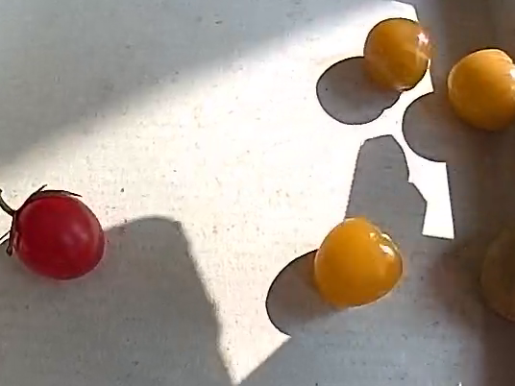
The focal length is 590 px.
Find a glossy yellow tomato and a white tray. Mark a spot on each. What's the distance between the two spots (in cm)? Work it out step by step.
Glossy yellow tomato: pixel (360, 264), depth ~ 13.7 cm
White tray: pixel (141, 43), depth ~ 18.0 cm
Difference in the image plane ~ 9.1 cm
Depth difference = 18.0 - 13.7 = 4.3 cm
Straight-line distance = sqrt(difference in the image plane**2 + depth difference**2) = sqrt(9.1**2 + 4.3**2) = 10.1 cm
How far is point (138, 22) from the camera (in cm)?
18.3
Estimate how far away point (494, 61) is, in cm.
15.2
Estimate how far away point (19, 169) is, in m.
0.167
